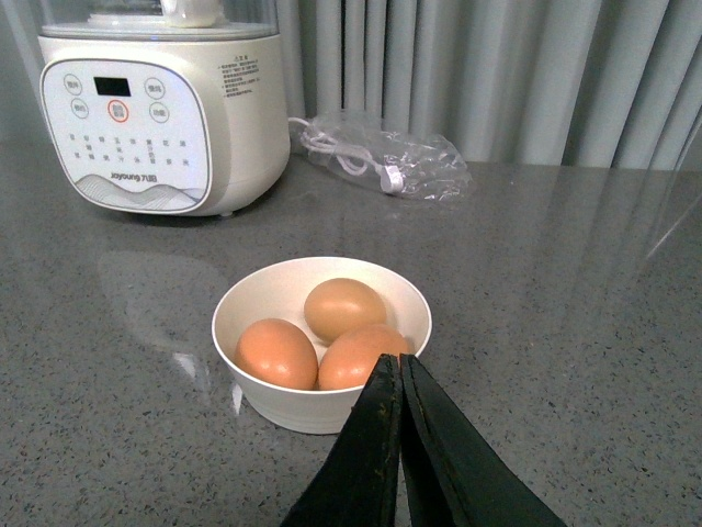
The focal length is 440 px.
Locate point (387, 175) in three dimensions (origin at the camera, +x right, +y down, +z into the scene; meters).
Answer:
(0.042, -0.108, 0.506)

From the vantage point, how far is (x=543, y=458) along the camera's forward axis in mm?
220

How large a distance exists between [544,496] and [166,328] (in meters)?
0.25

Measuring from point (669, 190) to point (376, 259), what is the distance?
1.391ft

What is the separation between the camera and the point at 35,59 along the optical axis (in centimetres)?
60.4

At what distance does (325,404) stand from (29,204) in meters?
0.46

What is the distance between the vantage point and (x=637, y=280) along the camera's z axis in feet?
1.20

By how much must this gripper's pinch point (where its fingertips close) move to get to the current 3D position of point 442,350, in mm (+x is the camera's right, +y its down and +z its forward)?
(52, 31, 187)

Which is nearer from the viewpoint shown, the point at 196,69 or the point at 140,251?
the point at 196,69

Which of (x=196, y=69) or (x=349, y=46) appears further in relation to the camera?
(x=349, y=46)

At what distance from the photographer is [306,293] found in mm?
291

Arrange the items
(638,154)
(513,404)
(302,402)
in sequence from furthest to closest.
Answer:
(638,154) > (513,404) > (302,402)

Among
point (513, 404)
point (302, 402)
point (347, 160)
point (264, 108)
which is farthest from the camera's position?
point (347, 160)

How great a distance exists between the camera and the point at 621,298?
0.34 meters

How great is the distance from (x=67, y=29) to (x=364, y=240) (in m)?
0.30

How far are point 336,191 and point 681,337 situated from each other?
36.0 centimetres

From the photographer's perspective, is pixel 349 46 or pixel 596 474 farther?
pixel 349 46

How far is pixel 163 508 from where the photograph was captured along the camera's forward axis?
7.66 inches

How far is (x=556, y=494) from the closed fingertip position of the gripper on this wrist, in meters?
0.16

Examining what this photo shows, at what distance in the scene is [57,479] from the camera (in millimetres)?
205

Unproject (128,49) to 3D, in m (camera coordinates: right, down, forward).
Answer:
(-0.176, -0.173, 0.341)

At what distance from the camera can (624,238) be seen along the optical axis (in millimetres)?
433

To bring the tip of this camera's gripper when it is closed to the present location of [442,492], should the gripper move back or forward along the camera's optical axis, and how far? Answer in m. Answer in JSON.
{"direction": "back", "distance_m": 0.036}

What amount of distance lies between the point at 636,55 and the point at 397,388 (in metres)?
0.65

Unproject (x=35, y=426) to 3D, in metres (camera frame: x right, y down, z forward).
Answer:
(-0.168, 0.084, 0.230)

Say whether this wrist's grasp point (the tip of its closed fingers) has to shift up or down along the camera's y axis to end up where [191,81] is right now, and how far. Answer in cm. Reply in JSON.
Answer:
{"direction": "up", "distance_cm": 17.2}

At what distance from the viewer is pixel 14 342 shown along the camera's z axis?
0.940 feet
